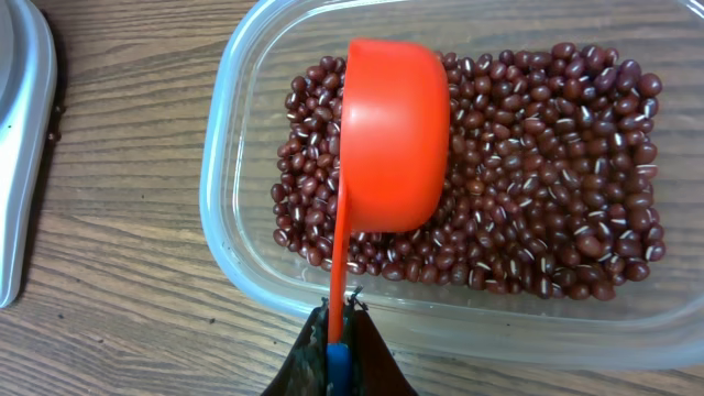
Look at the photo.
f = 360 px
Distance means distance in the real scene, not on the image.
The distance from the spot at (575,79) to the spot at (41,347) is 31.5 centimeters.
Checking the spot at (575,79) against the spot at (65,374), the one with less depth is the spot at (575,79).
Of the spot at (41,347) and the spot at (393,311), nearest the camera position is the spot at (393,311).
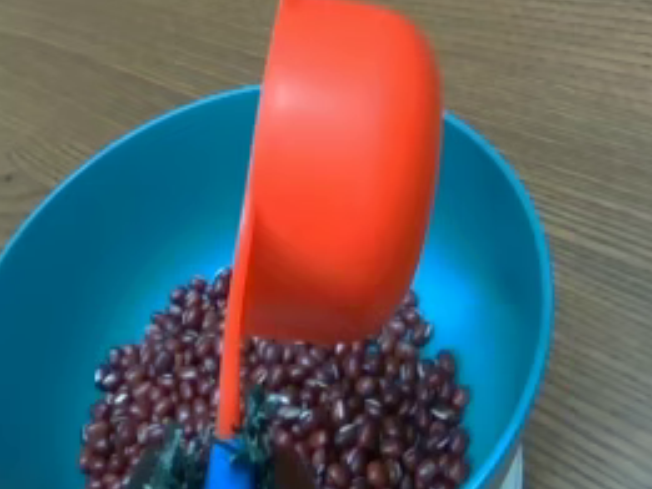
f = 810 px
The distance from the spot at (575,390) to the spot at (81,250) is 17.6 centimeters.
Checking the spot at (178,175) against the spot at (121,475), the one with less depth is the spot at (121,475).
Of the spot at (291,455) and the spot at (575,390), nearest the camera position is the spot at (291,455).
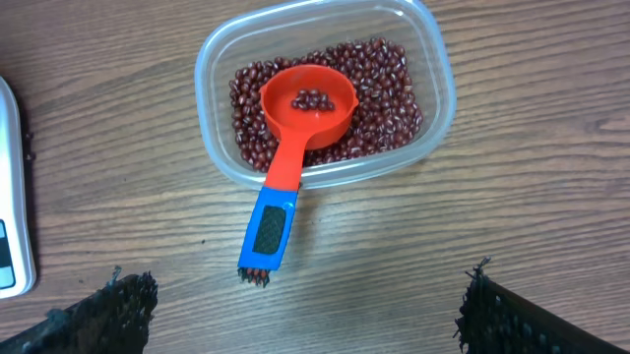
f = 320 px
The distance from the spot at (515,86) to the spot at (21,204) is 41.9 centimeters.
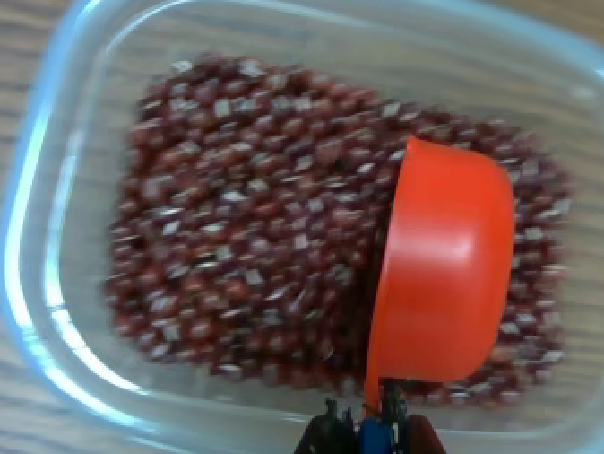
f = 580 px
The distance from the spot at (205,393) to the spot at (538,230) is 11.8 centimeters.
